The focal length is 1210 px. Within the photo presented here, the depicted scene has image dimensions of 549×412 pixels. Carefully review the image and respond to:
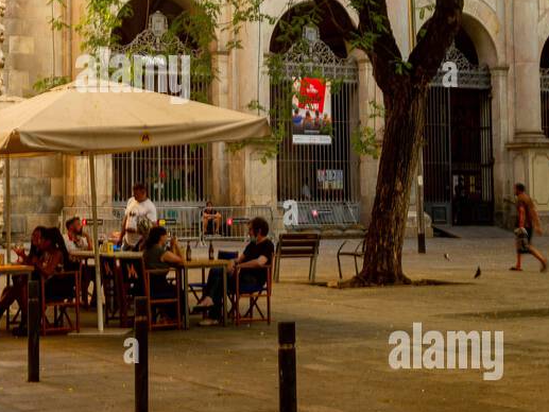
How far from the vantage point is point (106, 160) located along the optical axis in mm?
28629

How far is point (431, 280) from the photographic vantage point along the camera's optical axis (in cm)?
1934

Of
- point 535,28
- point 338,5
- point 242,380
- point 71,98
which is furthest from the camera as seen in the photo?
point 535,28

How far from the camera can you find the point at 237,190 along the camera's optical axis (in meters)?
30.6

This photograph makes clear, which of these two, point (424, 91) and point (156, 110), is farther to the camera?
point (424, 91)

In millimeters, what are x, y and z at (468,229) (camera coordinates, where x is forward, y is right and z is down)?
(35664, 5513, 654)

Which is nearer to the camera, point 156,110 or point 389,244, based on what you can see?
point 156,110

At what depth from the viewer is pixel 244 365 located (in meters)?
10.7

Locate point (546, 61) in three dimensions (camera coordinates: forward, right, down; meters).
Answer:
(38.91, 8.46, -4.57)

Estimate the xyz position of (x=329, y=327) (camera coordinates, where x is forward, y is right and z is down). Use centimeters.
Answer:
(1354, 59, 132)

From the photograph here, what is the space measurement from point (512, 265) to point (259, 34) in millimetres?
10478

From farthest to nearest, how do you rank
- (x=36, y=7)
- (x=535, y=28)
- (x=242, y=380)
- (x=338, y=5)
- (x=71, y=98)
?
(x=535, y=28)
(x=36, y=7)
(x=338, y=5)
(x=71, y=98)
(x=242, y=380)

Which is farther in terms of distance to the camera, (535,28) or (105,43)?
(535,28)

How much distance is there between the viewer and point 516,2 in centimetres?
3648

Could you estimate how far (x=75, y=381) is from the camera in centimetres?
977

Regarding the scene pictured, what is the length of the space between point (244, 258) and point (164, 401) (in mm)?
5254

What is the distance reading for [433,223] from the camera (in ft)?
118

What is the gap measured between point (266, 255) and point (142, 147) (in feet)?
8.83

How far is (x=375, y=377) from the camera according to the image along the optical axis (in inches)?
395

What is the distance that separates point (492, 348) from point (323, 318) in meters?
3.05

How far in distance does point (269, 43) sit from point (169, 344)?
1993 cm

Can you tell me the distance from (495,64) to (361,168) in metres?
6.14

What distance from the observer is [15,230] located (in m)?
27.7
